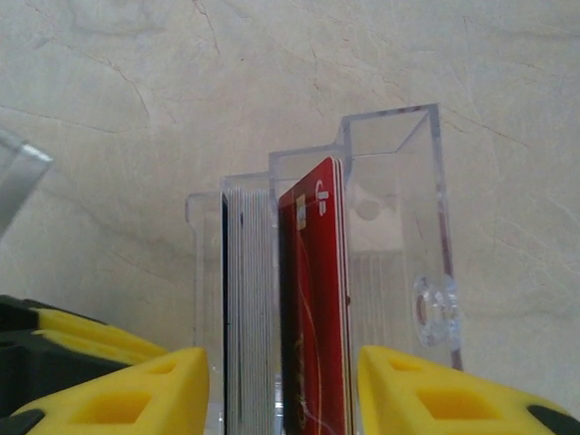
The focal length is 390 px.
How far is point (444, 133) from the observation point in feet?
0.633

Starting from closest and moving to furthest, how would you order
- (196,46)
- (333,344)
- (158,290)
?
(333,344) → (158,290) → (196,46)

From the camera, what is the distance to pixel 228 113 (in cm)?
21.5

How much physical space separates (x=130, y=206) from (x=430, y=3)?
194 mm

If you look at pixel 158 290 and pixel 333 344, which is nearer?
pixel 333 344

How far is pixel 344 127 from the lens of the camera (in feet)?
0.663

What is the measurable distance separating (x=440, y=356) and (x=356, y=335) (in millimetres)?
37

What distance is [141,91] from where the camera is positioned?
227mm

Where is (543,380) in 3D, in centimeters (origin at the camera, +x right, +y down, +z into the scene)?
(10.7, 6.9, 16.8)

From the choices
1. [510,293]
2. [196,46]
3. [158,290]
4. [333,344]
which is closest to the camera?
[333,344]

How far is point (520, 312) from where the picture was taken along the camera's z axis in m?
0.174

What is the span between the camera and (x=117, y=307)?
0.680ft

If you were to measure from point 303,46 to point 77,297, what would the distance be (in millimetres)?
187

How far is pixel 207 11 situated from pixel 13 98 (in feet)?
0.451

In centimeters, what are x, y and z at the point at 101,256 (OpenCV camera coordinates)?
(-10.5, 2.2, 21.4)

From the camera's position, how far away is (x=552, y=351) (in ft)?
0.555

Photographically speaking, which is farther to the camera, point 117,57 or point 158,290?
point 117,57

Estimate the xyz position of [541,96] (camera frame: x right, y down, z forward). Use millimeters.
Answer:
(118, -57, 188)

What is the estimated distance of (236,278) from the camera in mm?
120

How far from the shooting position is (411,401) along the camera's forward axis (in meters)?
0.066

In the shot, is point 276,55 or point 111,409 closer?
point 111,409

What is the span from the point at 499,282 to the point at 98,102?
0.780 ft

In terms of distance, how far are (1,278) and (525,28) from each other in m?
0.314
